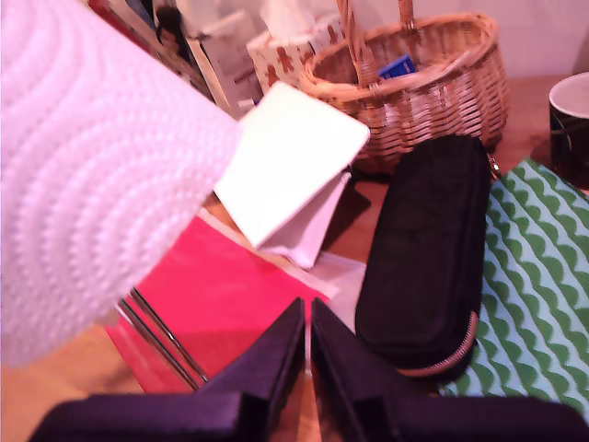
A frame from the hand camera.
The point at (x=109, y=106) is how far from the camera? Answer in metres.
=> It's roughly 0.102 m from the lens.
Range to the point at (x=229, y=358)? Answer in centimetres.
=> The point at (x=229, y=358) sits about 34.7 cm away.
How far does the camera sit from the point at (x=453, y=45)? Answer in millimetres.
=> Roughly 491 mm from the viewpoint.
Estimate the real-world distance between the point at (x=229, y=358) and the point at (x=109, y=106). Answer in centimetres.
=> Around 28.3 cm.
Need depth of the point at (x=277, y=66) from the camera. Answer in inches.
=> Estimated at 23.6 in.
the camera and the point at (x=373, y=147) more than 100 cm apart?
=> Nope.
